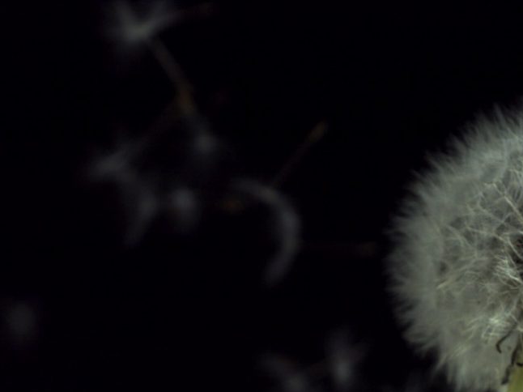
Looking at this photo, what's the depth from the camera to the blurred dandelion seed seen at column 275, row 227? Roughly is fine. Close to 14 cm.
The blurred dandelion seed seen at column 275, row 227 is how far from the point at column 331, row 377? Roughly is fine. It comes to 2 cm.
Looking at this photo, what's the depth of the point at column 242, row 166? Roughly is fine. Its depth is about 14 cm.
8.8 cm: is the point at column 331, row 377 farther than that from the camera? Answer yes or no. Yes.
